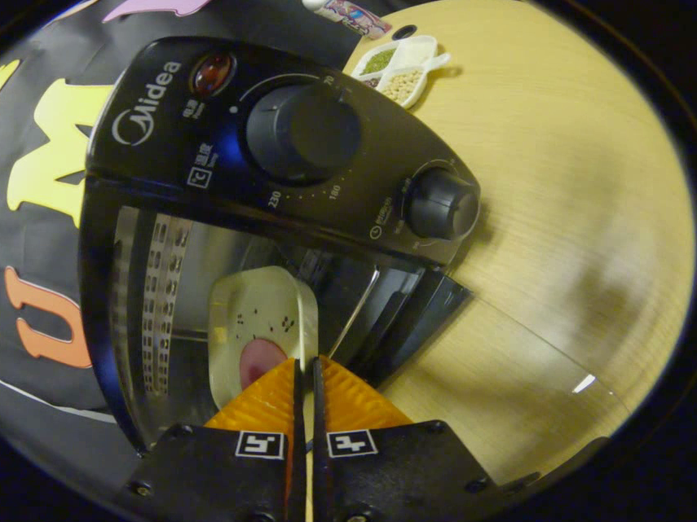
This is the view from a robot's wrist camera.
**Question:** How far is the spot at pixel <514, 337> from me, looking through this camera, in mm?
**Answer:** It's about 131mm away.

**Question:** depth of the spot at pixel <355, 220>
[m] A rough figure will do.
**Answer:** Maybe 0.10m.

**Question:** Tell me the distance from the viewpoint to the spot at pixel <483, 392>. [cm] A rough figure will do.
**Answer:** Approximately 13cm.

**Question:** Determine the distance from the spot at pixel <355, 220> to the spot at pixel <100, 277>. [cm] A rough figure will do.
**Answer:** My estimate is 10cm.

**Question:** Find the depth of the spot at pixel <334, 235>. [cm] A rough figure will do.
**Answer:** It's 10cm away.

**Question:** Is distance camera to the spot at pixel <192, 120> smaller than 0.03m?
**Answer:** no

